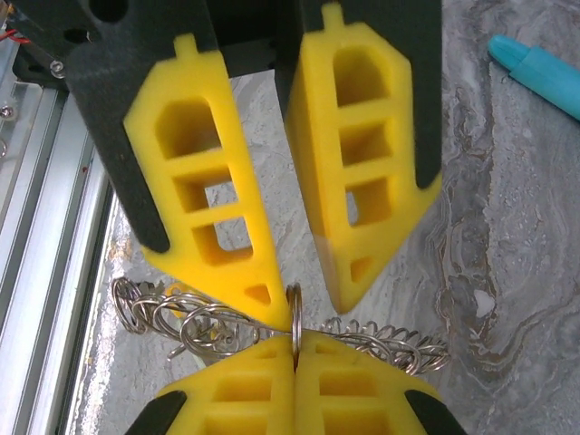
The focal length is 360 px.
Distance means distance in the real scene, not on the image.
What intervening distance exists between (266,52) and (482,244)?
0.267m

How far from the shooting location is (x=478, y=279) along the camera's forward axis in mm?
287

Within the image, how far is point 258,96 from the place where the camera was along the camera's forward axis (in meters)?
0.308

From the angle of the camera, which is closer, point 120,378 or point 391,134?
point 391,134

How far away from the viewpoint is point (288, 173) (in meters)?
0.290

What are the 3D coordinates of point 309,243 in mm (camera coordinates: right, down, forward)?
(14, 20, 274)

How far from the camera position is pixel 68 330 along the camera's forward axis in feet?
0.760

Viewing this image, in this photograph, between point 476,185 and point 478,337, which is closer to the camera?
point 478,337

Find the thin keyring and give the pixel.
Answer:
(295, 310)

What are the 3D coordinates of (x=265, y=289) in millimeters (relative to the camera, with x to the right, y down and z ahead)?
(-6, 16, 80)

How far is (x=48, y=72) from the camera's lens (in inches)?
10.92

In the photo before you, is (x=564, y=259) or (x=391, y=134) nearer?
(x=391, y=134)

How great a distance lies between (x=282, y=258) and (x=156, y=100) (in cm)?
21.3

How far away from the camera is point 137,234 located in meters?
0.068

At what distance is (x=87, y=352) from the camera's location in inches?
9.02

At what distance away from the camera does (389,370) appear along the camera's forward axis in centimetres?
7.0

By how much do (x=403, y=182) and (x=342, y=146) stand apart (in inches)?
0.60

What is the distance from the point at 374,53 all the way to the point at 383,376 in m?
0.061
